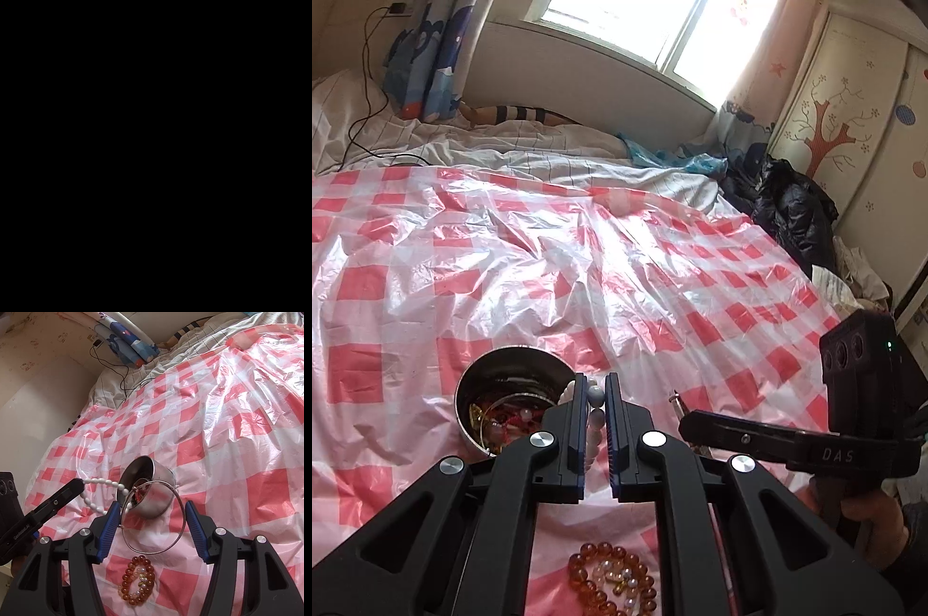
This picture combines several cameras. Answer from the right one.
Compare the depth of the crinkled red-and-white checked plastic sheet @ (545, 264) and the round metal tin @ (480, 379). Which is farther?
The crinkled red-and-white checked plastic sheet is more distant.
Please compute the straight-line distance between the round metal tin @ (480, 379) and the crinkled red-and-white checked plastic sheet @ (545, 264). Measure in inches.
That's roughly 8.4 in.
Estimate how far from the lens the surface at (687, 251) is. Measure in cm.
Depth: 62.3 cm.
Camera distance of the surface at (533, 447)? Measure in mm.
It's roughly 73 mm from the lens.
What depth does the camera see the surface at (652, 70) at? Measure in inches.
Looks like 35.4 in.
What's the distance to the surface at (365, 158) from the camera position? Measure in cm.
The depth is 38.0 cm.
